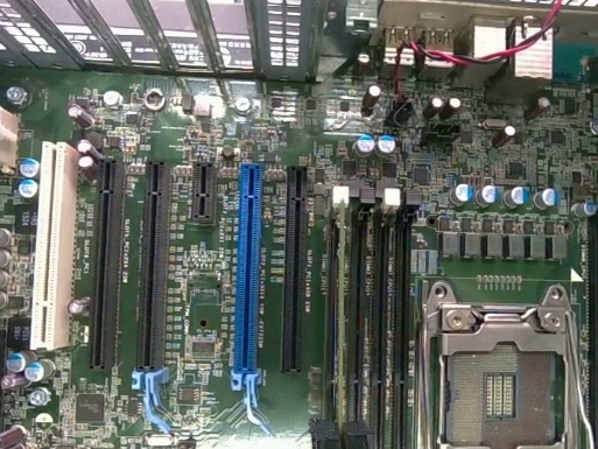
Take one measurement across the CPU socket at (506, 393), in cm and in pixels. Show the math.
Actual span: about 8.0 cm
Opposite edges: (416, 390), (581, 396)
Apparent span = sqrt((581 - 416)^2 + (396 - 390)^2) = 165 px
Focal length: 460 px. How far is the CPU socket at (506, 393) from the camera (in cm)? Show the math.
Distance from the camera = focal length * actual span / apparent span = 460 * 8.0 / 165 = 22.3 cm
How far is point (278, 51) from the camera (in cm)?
19.0
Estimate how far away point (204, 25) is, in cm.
17.2
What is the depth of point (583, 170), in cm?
22.4
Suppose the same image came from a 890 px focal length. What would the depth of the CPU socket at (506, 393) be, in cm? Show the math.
Distance from the camera = focal length * actual span / apparent span = 890 * 8.0 / 165 = 43.2 cm
